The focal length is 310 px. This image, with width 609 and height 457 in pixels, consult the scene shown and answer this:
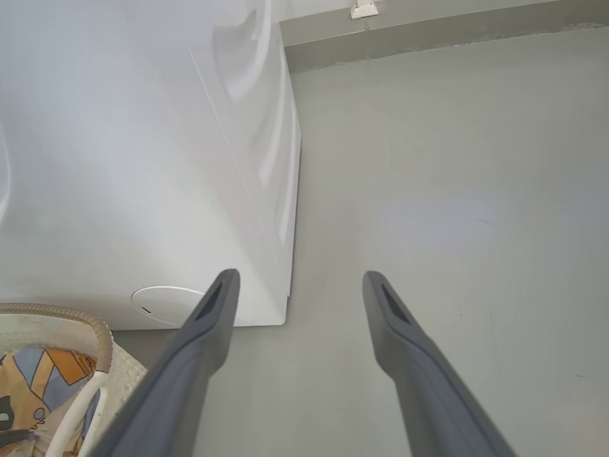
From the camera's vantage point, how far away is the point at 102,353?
0.795 feet

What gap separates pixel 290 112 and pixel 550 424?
48.5cm

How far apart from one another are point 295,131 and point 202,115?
0.373 meters

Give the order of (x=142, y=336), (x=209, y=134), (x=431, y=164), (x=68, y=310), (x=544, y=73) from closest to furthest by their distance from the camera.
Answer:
1. (x=209, y=134)
2. (x=68, y=310)
3. (x=142, y=336)
4. (x=431, y=164)
5. (x=544, y=73)

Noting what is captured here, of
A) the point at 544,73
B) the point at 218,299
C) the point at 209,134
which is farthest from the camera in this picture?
the point at 544,73

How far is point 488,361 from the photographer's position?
12.24 inches

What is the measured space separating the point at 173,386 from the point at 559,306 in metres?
0.403

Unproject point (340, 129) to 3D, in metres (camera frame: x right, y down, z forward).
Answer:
(0.069, -0.191, 0.602)

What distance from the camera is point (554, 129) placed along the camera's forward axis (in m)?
0.495

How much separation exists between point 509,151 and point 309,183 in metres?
0.314

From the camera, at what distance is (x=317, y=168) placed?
1.789 ft

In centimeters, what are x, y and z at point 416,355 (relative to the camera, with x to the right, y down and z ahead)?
(2.5, 2.8, 7.0)

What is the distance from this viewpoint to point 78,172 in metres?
0.180

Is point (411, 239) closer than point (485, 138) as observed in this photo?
Yes

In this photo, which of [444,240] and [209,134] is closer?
[209,134]

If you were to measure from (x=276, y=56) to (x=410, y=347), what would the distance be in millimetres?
439

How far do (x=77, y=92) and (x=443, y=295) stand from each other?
1.238ft

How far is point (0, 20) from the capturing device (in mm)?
116

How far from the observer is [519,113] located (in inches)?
20.99

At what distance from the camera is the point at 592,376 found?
28.4 centimetres

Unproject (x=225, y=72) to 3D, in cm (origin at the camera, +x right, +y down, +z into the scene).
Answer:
(-5.9, -11.7, 22.6)

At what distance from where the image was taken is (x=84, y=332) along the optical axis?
0.301 metres

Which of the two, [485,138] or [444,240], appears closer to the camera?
[444,240]
